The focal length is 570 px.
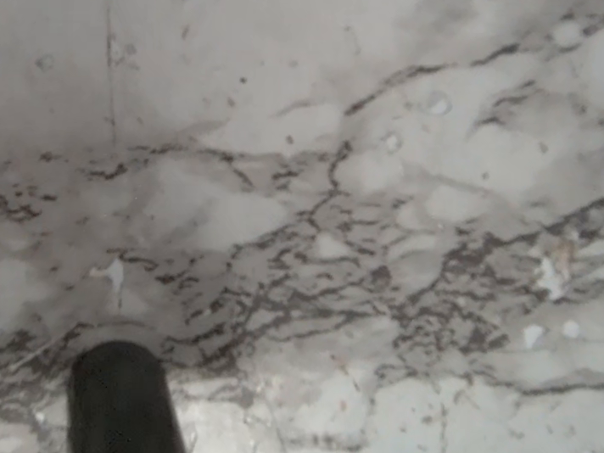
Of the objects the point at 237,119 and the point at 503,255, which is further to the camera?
the point at 503,255

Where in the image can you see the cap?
[118, 409]

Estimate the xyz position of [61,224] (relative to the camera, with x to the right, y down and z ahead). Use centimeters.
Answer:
(-4.4, 0.0, 10.0)

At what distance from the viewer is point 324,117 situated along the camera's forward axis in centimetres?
11.5

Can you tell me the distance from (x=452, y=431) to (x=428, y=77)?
0.071m

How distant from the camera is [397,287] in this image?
0.425ft

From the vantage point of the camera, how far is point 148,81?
100 millimetres

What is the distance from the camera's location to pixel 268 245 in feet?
0.383

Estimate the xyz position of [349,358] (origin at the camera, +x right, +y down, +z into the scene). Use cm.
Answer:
(0.8, 2.5, 12.9)

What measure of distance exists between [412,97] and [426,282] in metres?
0.036

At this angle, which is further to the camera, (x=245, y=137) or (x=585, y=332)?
(x=585, y=332)

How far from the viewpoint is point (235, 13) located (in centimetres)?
10.3

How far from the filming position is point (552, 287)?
0.469 ft

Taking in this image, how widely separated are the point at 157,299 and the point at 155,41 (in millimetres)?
47

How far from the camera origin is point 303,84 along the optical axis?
112mm

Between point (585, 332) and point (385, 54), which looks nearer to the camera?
point (385, 54)

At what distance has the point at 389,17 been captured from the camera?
0.377 ft
